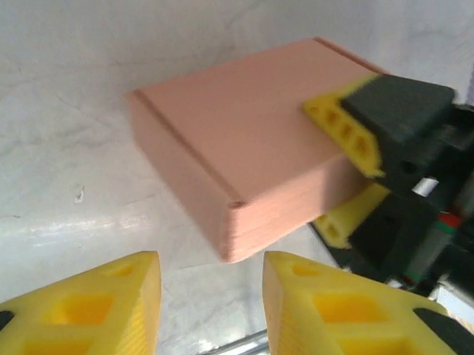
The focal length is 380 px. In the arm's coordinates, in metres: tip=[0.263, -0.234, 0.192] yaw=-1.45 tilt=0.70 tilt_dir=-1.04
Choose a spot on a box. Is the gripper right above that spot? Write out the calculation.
Box: at (224, 130)
Where the gripper would land: (36, 144)
Error right in the picture ≈ 0.065 m
Error up in the picture ≈ 0.015 m
Picture right, in the arm's axes = (cos(yaw), sin(yaw)) = (cos(-1.45), sin(-1.45)) = (0.121, -0.993)
Picture up, in the arm's axes = (-sin(yaw), cos(yaw)) = (0.993, 0.121)
Move = error right * picture right + error up * picture up = 0.065 * (0.121, -0.993) + 0.015 * (0.993, 0.121) = (0.023, -0.063) m
Goal = tip + move = (0.263, -0.234) + (0.023, -0.063) = (0.286, -0.297) m
Length of the move = sqrt(0.023^2 + (-0.063)^2) = 0.067 m
Lined up (within 0.02 m)? 0.067 >= 0.02, so no
